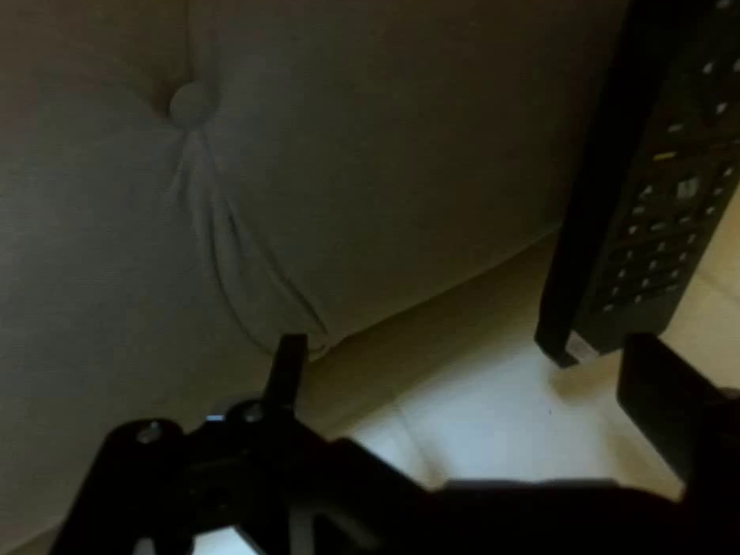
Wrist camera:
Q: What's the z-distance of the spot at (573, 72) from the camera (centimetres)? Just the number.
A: 18.5
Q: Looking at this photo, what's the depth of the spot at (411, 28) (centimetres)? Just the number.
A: 17.9
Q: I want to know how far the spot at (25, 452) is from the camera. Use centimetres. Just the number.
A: 18.6
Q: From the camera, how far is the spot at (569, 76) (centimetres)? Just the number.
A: 18.5
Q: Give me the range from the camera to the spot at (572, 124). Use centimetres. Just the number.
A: 19.4
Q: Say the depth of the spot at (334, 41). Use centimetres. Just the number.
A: 18.2
